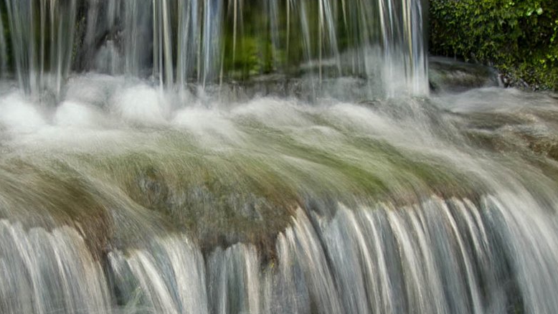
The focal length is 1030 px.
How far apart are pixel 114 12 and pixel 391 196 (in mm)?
2897

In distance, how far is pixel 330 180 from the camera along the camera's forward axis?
260 inches

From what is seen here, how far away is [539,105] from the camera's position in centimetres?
823

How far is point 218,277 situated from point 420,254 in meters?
1.27

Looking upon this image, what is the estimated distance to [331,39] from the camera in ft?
27.6

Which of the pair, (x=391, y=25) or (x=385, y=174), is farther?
(x=391, y=25)

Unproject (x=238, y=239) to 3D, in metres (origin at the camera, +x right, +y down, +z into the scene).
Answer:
(-0.24, 0.48, 5.96)

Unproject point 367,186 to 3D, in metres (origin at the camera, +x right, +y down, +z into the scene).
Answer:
(0.56, 0.19, 6.58)

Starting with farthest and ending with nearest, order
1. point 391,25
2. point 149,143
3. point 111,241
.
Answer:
1. point 391,25
2. point 149,143
3. point 111,241

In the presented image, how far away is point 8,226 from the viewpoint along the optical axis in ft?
19.1

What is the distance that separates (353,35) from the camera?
848cm

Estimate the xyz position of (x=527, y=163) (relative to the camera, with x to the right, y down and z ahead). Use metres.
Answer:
(1.69, 0.05, 7.12)

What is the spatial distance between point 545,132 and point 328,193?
205 centimetres

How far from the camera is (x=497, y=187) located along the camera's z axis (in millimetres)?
6747

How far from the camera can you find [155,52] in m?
8.10

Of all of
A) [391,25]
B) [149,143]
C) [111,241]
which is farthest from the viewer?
[391,25]

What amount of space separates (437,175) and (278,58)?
2.00 m

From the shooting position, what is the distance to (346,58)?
8467 millimetres

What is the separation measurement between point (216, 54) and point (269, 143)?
4.10ft

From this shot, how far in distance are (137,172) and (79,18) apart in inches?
78.9

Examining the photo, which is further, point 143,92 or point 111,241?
point 143,92

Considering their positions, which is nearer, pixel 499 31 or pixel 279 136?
pixel 279 136

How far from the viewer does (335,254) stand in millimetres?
6091
